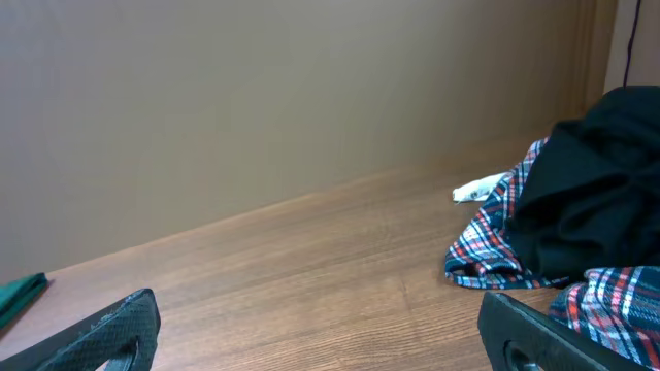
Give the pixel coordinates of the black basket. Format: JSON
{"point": null}
Guess how far the brown wall at (258, 93) is from the lens. Use cm. Format: JSON
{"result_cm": 54.9}
